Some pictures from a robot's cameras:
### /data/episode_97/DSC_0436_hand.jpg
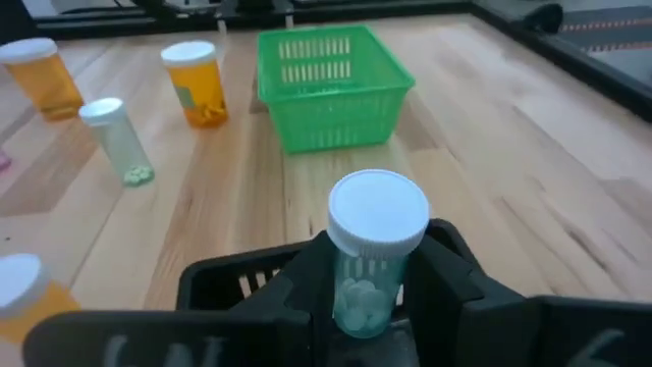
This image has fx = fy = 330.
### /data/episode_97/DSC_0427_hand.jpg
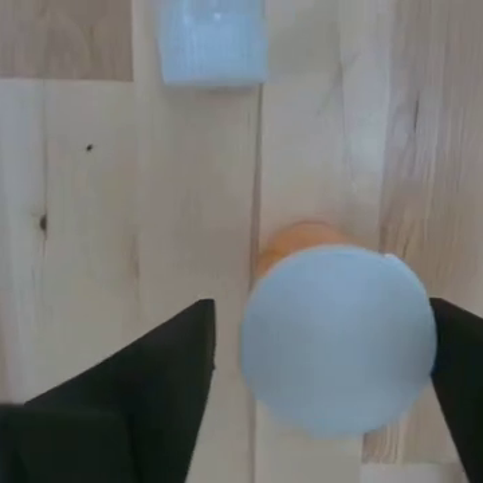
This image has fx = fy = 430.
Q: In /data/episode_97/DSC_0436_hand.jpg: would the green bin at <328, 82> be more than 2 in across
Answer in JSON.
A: {"value": true}
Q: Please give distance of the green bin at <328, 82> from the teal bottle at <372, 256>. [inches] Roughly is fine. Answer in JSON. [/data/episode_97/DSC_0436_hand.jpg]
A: {"value_in": 12}
